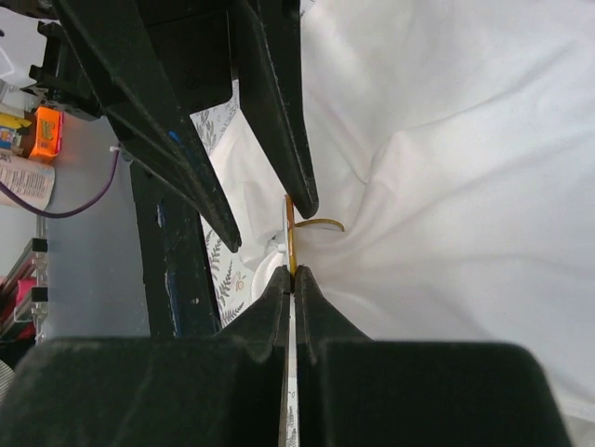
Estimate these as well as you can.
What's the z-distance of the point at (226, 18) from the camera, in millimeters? 151 mm.
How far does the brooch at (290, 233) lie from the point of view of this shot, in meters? 0.159 m.
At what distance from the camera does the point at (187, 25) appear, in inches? 5.7 in.
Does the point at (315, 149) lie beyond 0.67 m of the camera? No.
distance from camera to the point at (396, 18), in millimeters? 261 mm.
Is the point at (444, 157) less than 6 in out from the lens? No.
